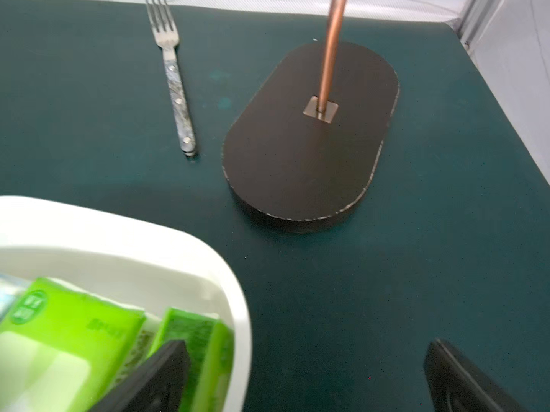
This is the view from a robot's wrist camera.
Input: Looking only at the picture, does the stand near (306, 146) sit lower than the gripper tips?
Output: no
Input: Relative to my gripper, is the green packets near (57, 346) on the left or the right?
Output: left
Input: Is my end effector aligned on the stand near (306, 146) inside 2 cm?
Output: no
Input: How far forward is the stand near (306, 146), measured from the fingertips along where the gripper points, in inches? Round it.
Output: 6 in
